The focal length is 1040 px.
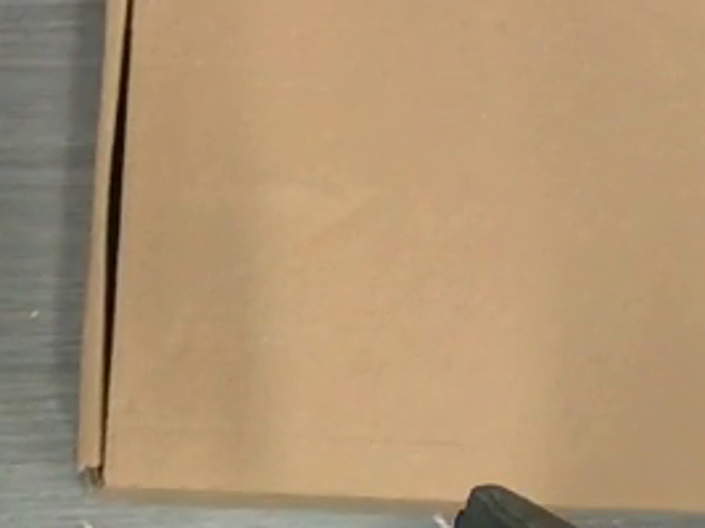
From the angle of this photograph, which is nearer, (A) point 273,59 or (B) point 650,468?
(A) point 273,59

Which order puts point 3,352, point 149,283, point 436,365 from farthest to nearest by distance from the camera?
point 3,352, point 436,365, point 149,283

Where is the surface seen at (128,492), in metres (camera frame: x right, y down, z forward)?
(-0.073, 0.075, 0.328)

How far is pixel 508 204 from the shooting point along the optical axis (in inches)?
11.64

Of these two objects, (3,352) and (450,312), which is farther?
(3,352)

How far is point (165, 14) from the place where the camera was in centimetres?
27.2

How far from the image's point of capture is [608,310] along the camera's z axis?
0.303m

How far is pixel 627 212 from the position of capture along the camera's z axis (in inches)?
12.02

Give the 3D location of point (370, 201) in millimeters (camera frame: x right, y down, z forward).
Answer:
(4, -16, 285)

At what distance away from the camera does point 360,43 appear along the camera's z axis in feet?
0.938

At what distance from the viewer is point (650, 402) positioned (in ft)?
1.004

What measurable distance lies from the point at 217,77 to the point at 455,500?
131mm

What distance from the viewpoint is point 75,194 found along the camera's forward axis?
327 millimetres

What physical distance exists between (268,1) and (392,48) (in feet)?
0.116

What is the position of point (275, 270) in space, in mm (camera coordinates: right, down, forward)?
(-21, 2, 277)

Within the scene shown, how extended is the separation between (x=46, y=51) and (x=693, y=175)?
0.643 feet

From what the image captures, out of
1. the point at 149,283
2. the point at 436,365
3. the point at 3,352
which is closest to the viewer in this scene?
the point at 149,283

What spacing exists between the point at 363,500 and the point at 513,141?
0.347 ft

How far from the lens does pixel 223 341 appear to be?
27.2 cm

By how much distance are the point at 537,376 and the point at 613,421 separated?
26 millimetres

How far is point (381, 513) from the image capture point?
1.150 feet

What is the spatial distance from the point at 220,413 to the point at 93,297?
4.6 centimetres

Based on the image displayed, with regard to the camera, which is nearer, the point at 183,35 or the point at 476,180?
the point at 183,35
